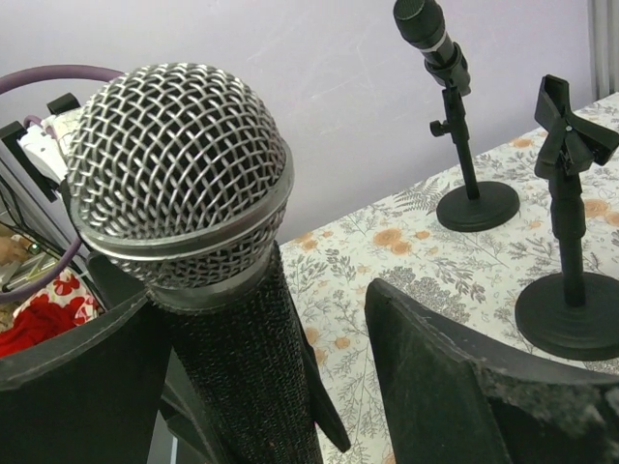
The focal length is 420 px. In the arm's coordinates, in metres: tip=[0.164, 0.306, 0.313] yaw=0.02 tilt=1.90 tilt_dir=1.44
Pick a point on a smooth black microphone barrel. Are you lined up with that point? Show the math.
Smooth black microphone barrel: pixel (238, 343)
Where the gripper would land, going straight down: (313, 363)
Offset right in the image ~ -0.010 m
Offset up in the image ~ -0.027 m (measured in the arm's xy plane; from this camera angle, the point appears above the landing spot)
Image right, in the arm's axes = (cos(yaw), sin(yaw)) = (cos(0.02), sin(0.02)) = (1.000, 0.020)
Image up, in the arm's axes = (-sin(yaw), cos(yaw)) = (-0.020, 1.000)
Move = offset right * image right + offset up * image up = -0.010 * (1.000, 0.020) + (-0.027) * (-0.020, 1.000) = (-0.009, -0.027) m
Goal = tip + move = (0.164, 0.306) + (-0.009, -0.027) = (0.155, 0.279) m
Distance to move = sqrt((-0.009)**2 + (-0.027)**2) = 0.028 m
Lined up (within 0.02 m)? 0.028 >= 0.02, so no
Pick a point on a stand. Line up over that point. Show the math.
Stand: pixel (582, 314)
Where the gripper would land, going straight down: (313, 363)
Offset right in the image ~ 0.200 m
Offset up in the image ~ 0.195 m
Image right, in the arm's axes = (cos(yaw), sin(yaw)) = (cos(0.02), sin(0.02)) = (1.000, 0.020)
Image up, in the arm's axes = (-sin(yaw), cos(yaw)) = (-0.020, 1.000)
Move = offset right * image right + offset up * image up = 0.200 * (1.000, 0.020) + 0.195 * (-0.020, 1.000) = (0.196, 0.199) m
Goal = tip + move = (0.164, 0.306) + (0.196, 0.199) = (0.360, 0.505) m
Distance to move = sqrt(0.196**2 + 0.199**2) = 0.279 m
Lined up before the move (within 0.02 m)? 0.279 >= 0.02, so no
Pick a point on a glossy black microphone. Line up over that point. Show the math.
Glossy black microphone: pixel (181, 166)
Where the gripper would land, going straight down: (313, 363)
Offset right in the image ~ 0.008 m (measured in the arm's xy plane; from this camera angle, the point appears left of the landing spot)
Offset up in the image ~ -0.038 m (measured in the arm's xy plane; from this camera angle, the point appears above the landing spot)
Image right, in the arm's axes = (cos(yaw), sin(yaw)) = (cos(0.02), sin(0.02)) = (1.000, 0.020)
Image up, in the arm's axes = (-sin(yaw), cos(yaw)) = (-0.020, 1.000)
Move = offset right * image right + offset up * image up = 0.008 * (1.000, 0.020) + (-0.038) * (-0.020, 1.000) = (0.009, -0.038) m
Goal = tip + move = (0.164, 0.306) + (0.009, -0.038) = (0.173, 0.268) m
Distance to move = sqrt(0.009**2 + (-0.038)**2) = 0.039 m
Lined up before the move (within 0.02 m)? 0.039 >= 0.02, so no
